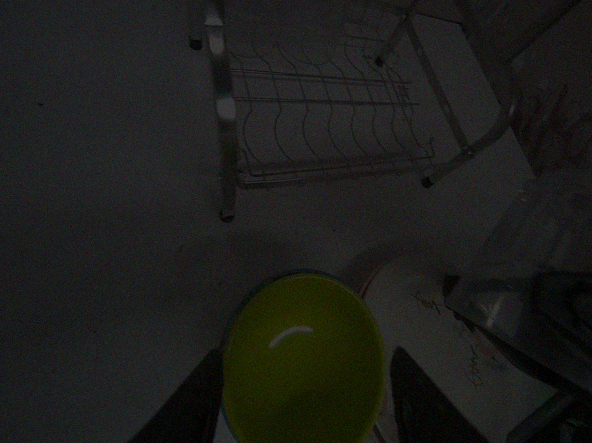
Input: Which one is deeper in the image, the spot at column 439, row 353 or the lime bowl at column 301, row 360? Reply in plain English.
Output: The spot at column 439, row 353 sits farther back.
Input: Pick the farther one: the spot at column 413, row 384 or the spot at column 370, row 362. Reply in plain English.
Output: The spot at column 370, row 362 lies farther out.
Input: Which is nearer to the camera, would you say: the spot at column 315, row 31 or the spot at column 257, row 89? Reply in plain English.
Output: The spot at column 315, row 31 is closer.
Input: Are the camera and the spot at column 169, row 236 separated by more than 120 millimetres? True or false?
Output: True
